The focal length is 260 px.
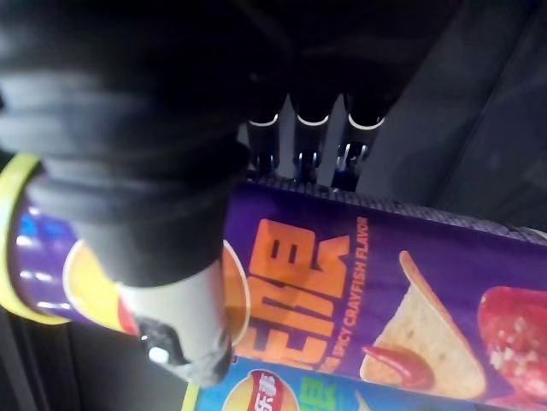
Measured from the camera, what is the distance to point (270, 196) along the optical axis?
0.322 ft

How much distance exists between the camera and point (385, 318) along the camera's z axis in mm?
92

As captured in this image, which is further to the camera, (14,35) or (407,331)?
(407,331)

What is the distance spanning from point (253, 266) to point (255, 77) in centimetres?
6.0

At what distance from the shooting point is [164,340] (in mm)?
69

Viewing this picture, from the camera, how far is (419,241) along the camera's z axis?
3.78 inches

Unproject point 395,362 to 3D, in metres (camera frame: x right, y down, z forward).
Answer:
(0.047, 0.054, 0.095)

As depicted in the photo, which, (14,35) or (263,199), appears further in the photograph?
(263,199)

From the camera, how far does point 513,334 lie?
0.297ft

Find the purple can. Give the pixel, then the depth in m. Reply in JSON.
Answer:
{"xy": [360, 282], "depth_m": 0.091}

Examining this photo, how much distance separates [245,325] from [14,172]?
3.82 inches

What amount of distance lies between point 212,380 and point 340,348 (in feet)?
0.151

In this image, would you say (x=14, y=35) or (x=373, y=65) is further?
(x=373, y=65)

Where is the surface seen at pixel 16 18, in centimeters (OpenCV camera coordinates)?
(-3.3, -2.6, 3.2)

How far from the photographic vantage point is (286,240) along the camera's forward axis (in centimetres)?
9.2

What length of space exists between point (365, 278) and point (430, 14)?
7.5 centimetres

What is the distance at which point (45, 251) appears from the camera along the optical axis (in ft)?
0.297

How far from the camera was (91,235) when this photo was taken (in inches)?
2.02
